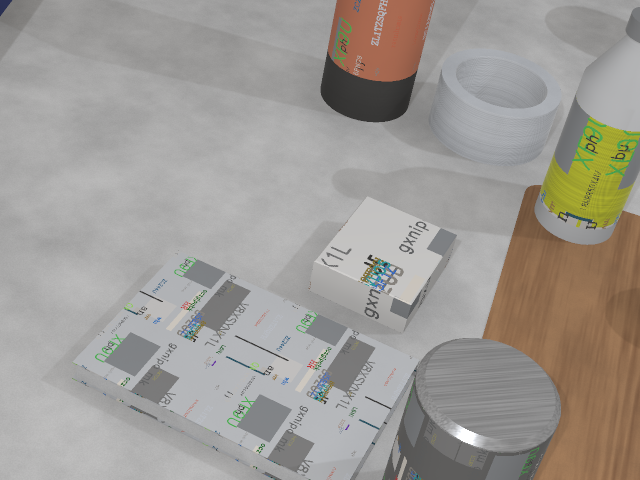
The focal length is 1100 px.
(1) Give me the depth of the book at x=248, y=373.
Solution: 65.8 cm
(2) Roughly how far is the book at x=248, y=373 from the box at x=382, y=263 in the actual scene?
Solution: 12.9 cm
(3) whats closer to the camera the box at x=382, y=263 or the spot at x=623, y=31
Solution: the box at x=382, y=263
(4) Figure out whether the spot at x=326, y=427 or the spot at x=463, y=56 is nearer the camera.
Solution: the spot at x=326, y=427
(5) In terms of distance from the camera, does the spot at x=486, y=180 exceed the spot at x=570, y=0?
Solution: no
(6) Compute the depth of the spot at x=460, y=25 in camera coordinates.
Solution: 105.3 cm
